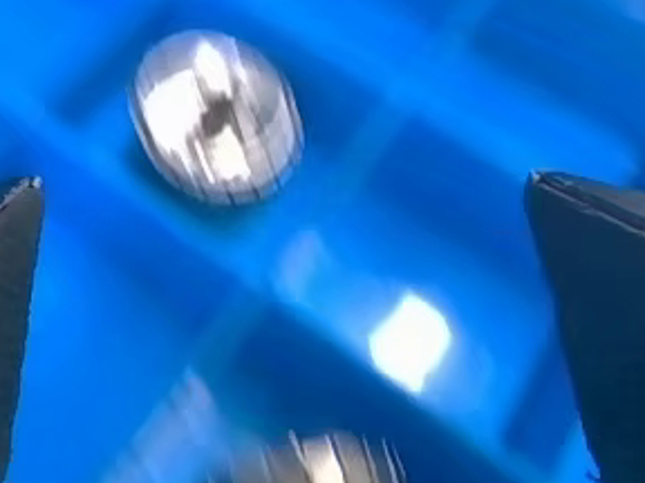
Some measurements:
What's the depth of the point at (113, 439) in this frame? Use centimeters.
about 17.1 centimeters

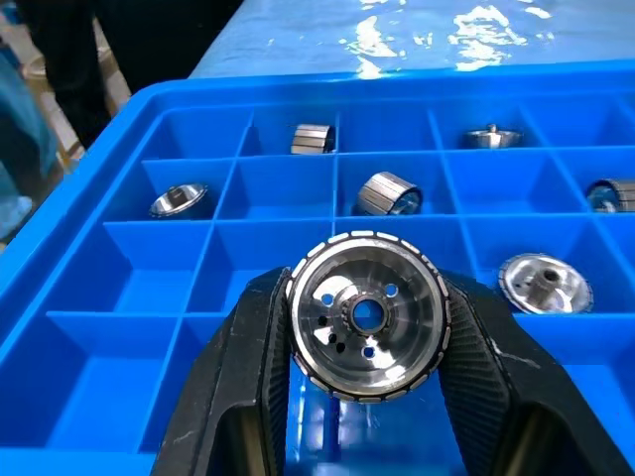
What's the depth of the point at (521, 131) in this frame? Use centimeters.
about 22.0 centimeters

